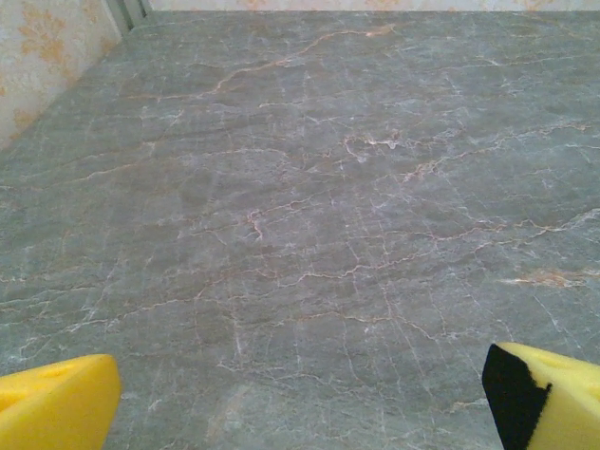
Estimate how far the point at (306, 49) lies from the point at (421, 230) in the physical scene. I need it in centimetres. 23.1 centimetres.
checking depth order, the point at (421, 230) or the point at (202, 370) nearer the camera? The point at (202, 370).
I want to know how far the point at (306, 49) is from the camera. I need it in centimetres. 35.3 centimetres.
Camera distance of the point at (354, 111) (centimetres)? 28.4 centimetres.
